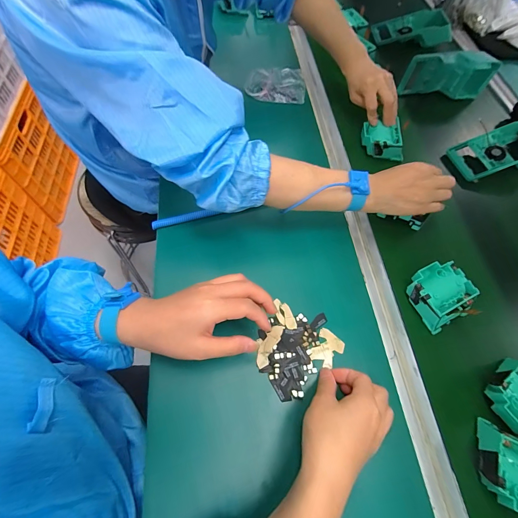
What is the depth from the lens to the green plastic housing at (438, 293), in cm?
40.1
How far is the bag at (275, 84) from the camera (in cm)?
59.9
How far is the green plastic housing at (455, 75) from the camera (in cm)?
62.5
